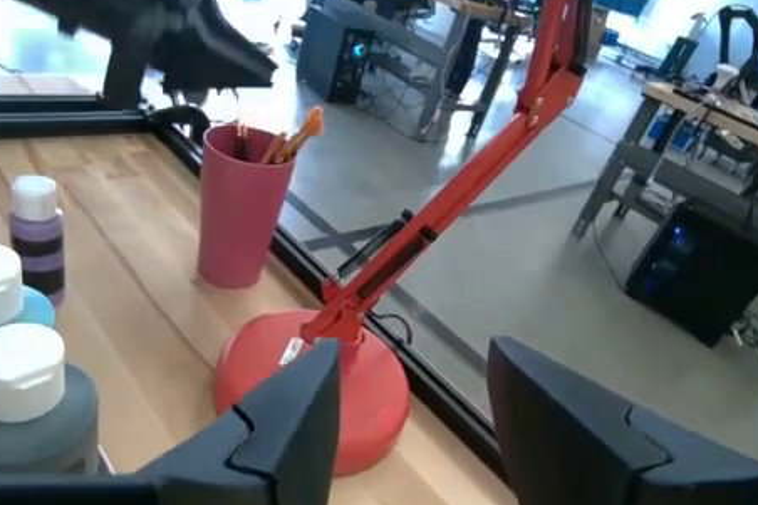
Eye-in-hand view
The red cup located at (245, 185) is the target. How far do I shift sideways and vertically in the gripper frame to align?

Left 11.3 cm and down 3.3 cm.

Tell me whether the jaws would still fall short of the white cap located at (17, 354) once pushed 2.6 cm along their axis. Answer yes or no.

Yes.

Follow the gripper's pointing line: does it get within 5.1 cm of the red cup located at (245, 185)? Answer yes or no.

No.

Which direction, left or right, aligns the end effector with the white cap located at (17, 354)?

Left.

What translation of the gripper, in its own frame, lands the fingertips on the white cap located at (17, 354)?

Left 12.8 cm, down 3.3 cm and forward 6.1 cm.

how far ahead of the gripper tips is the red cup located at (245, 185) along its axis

33.3 cm.

